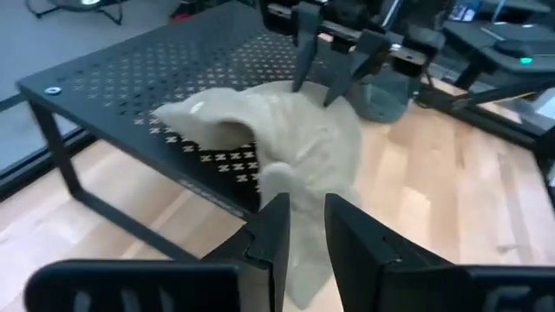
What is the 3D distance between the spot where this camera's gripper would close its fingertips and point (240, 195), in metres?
0.088

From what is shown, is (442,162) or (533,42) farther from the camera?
(533,42)

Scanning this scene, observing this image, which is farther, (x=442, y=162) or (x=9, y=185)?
(x=442, y=162)

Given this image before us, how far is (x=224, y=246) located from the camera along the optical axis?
0.216 ft

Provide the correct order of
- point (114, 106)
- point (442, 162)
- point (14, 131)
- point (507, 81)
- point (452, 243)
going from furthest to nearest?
point (14, 131) > point (507, 81) > point (442, 162) > point (452, 243) > point (114, 106)

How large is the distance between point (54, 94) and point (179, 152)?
0.364 ft

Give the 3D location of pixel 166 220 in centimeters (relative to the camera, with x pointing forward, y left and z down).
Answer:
(32.5, 13.1, 7.1)

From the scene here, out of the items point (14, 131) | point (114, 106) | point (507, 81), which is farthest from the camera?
point (14, 131)

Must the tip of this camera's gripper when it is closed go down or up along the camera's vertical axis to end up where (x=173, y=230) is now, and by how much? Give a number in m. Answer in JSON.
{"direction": "down", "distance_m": 0.062}

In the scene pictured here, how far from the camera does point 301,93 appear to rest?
0.894 feet

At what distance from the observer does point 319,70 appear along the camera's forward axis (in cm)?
31.4

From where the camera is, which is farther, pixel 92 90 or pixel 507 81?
pixel 507 81

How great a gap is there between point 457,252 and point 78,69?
49.8 centimetres

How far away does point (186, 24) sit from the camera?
13.49 inches

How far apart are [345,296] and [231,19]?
15.38 inches

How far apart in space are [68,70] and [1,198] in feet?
0.591

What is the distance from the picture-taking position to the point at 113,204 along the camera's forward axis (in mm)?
324

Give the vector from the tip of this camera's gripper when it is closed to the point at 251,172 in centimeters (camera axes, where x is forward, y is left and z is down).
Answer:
(9.6, 3.1, -1.0)

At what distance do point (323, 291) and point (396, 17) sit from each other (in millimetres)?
294

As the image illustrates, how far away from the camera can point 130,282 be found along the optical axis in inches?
1.37

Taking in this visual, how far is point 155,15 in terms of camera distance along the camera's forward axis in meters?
2.357

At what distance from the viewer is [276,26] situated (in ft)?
1.023

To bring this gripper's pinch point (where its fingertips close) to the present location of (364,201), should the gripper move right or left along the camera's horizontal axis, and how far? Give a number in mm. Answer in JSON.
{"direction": "right", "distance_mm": 116}

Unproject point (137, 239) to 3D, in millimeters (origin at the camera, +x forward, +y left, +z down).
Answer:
(302, 155, 87)

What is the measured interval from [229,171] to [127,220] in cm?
18.6

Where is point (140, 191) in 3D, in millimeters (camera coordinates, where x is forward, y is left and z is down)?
(343, 171, 40)

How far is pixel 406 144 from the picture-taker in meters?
0.543
